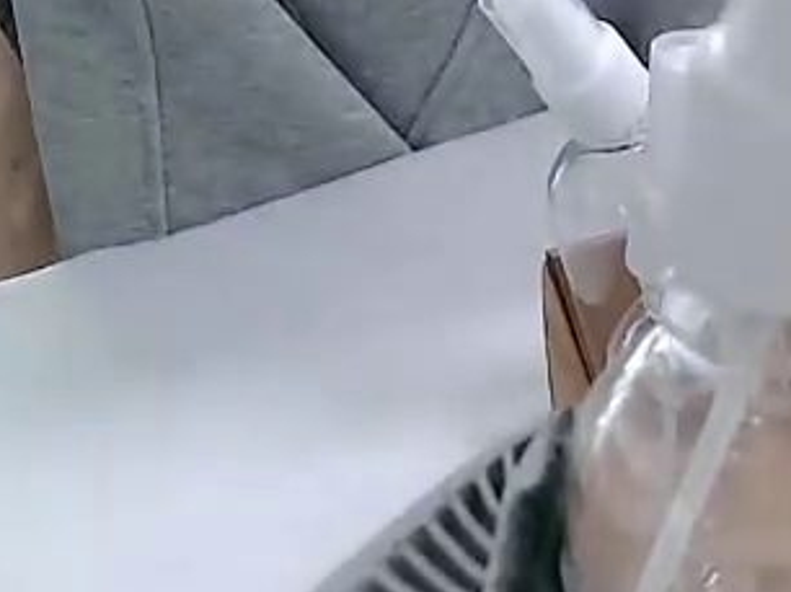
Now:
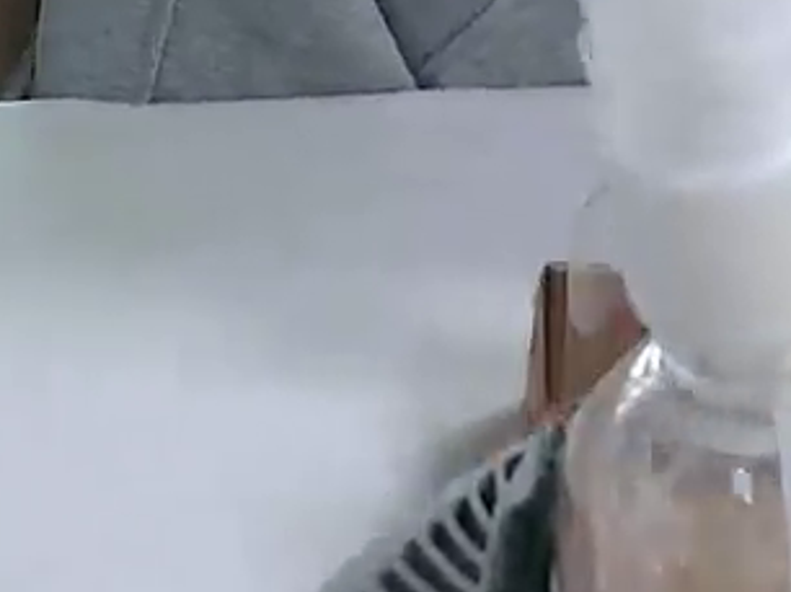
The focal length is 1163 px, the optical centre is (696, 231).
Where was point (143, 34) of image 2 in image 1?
[139, 175]
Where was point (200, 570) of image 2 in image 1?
out of view
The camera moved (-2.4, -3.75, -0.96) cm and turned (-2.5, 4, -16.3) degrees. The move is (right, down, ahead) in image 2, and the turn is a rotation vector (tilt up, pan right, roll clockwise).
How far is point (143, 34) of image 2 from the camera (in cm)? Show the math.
In image 1: (139, 175)
Lens distortion: small
Corrected for the turn = (139, 175) rotated by (2.5, -4, 16.3) degrees = (81, -51)
Parallax in y = -51 - 34 = -85 px
Pixels from centre = -51 - 231 = -282 px
Depth = (focal length * move down - pixels from centre * move ahead) / parallax = (1163 * (-3.75) - (-282) * (-0.96)) / (-85) = (-4361.25 - 270.72) / (-85) = -4631.97 / (-85) = 54.5 cm
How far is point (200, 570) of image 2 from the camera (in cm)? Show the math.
In image 1: out of view, so can't triangulate
Depth ≈ 33.8 cm
